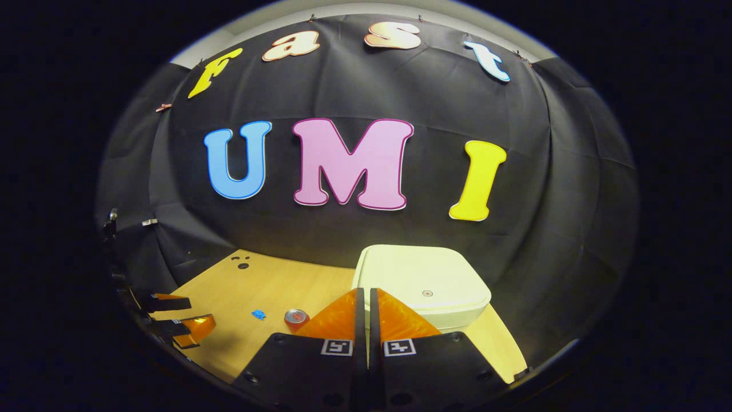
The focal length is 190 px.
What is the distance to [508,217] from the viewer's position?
0.534 metres

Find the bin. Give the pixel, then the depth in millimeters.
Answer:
[423,286], 229 millimeters

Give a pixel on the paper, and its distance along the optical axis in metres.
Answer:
(259,314), 0.414 metres

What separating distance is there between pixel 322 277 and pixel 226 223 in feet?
1.731

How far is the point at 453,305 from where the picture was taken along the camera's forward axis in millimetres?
185

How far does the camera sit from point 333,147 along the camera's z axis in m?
0.499

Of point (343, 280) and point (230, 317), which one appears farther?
point (343, 280)

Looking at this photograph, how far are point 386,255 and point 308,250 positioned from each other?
1.563 ft

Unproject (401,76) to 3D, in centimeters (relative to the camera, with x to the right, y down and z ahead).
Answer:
(10.8, -46.2, 39.6)

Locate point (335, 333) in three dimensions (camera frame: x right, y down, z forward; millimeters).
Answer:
(-17, 79, 82)

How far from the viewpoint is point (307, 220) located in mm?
621

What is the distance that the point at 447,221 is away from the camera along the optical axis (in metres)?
0.571

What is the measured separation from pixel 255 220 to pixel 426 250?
63.8 centimetres

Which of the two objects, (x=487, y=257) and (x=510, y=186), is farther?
(x=487, y=257)

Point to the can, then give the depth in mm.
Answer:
(296,316), 337 mm

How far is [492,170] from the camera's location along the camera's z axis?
47.5 centimetres

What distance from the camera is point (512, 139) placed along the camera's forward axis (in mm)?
423

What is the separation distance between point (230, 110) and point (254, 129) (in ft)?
0.594

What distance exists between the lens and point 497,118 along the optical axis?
1.324 ft

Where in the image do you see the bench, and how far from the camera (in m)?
[269,286], 0.572 m

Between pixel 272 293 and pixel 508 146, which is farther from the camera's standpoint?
pixel 272 293
